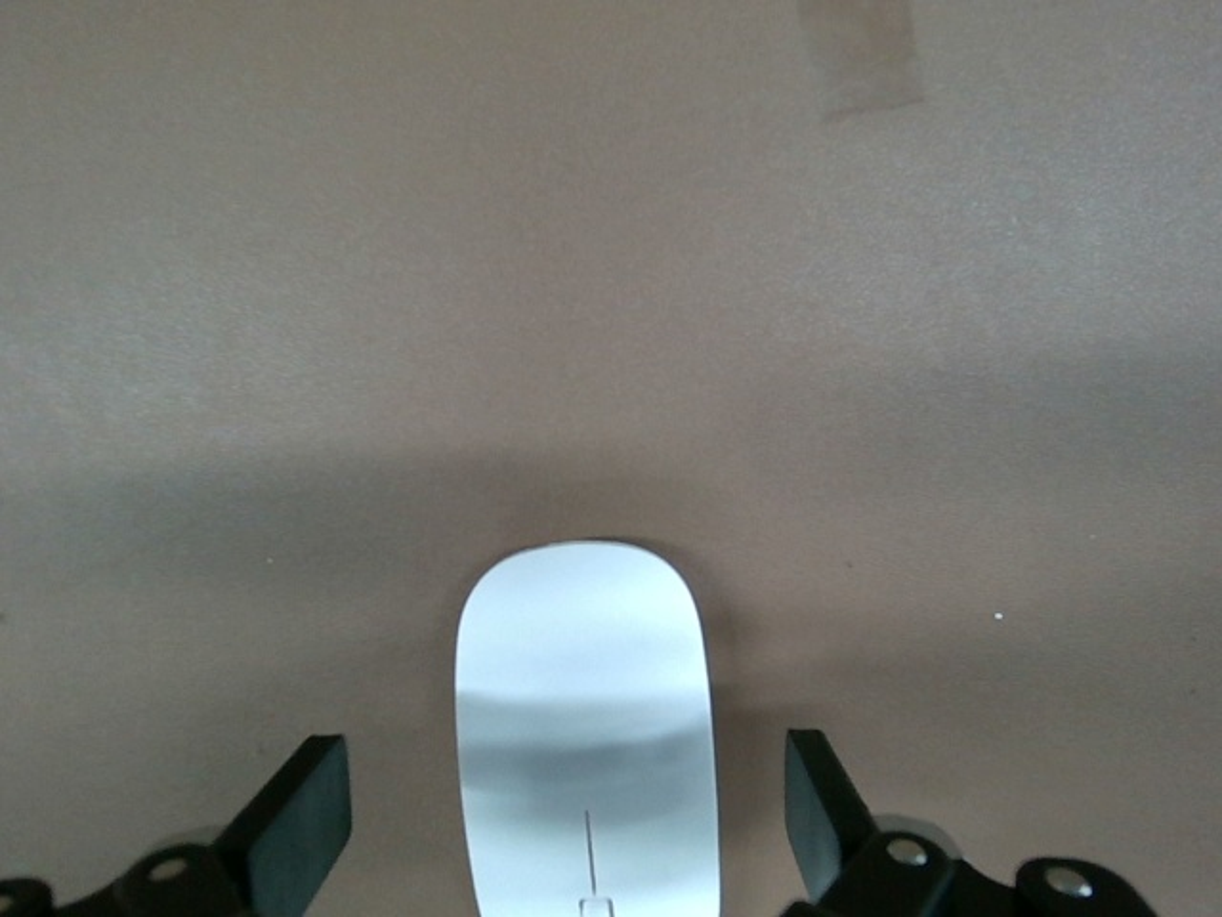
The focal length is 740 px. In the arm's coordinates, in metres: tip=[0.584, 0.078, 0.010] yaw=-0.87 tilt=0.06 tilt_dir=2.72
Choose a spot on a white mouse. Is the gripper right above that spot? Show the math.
White mouse: at (587, 736)
Going straight down, the gripper lands at: (573, 733)
Gap right in the image ~ 0.003 m
Gap up in the image ~ -0.001 m
Image right, in the arm's axes = (cos(yaw), sin(yaw)) = (cos(-0.87), sin(-0.87)) = (0.645, -0.764)
Image up, in the arm's axes = (-sin(yaw), cos(yaw)) = (0.764, 0.645)
Move = gap right * image right + gap up * image up = 0.003 * (0.645, -0.764) + (-0.001) * (0.764, 0.645) = (0.001, -0.003) m
New position = tip + move = (0.584, 0.078) + (0.001, -0.003) = (0.585, 0.075) m
Distance to move = sqrt(0.001**2 + (-0.003)**2) = 0.003 m
Lined up (within 0.02 m)? 0.003 < 0.02, so yes
